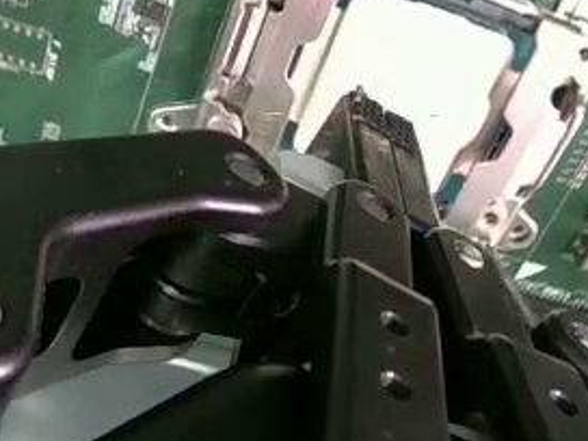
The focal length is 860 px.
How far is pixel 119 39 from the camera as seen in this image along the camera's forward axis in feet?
0.626

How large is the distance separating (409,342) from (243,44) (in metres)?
0.110

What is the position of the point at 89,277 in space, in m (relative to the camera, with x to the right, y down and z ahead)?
(-0.023, 0.007, 0.098)

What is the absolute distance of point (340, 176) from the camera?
14.0 cm

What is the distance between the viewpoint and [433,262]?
4.81 inches

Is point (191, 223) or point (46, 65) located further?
point (46, 65)

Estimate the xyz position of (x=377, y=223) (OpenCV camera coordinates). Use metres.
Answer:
(0.012, 0.000, 0.119)

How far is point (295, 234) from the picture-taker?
0.117 m

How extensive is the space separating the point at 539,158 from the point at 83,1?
10.8cm

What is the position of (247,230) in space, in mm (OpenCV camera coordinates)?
(-6, 1, 110)

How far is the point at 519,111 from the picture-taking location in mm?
188

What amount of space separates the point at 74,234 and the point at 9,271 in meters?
0.011

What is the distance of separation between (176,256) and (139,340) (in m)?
0.012

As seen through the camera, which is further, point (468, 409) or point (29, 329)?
point (468, 409)

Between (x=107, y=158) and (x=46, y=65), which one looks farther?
(x=46, y=65)

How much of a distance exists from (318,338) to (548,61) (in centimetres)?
11.4

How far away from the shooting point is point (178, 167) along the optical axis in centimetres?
10.7

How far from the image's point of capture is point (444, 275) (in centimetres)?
11.9

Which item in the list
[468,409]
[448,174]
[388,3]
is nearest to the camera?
[468,409]

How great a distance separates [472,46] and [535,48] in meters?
0.013

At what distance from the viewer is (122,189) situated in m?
0.098

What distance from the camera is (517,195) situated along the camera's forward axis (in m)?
0.208

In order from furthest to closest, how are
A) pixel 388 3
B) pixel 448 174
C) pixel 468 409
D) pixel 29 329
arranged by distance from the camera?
pixel 448 174, pixel 388 3, pixel 468 409, pixel 29 329
